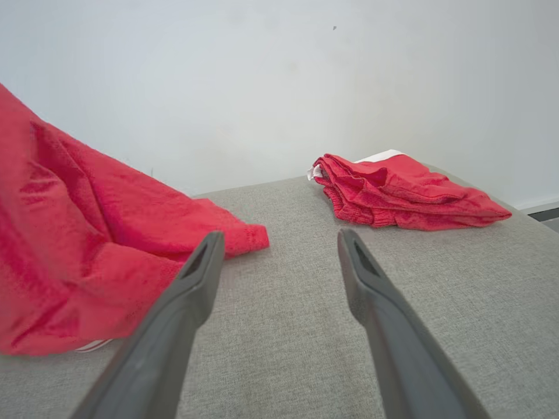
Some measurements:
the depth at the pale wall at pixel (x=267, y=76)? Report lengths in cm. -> The depth is 52.1 cm.
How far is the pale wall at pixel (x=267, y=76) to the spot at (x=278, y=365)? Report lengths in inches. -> Approximately 19.1 in.
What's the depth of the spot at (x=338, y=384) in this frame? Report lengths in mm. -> I'd estimate 156 mm.
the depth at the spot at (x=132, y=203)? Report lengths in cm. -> Maybe 23.2 cm.
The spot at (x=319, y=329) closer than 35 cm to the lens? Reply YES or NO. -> YES
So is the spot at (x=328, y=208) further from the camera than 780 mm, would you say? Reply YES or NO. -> NO
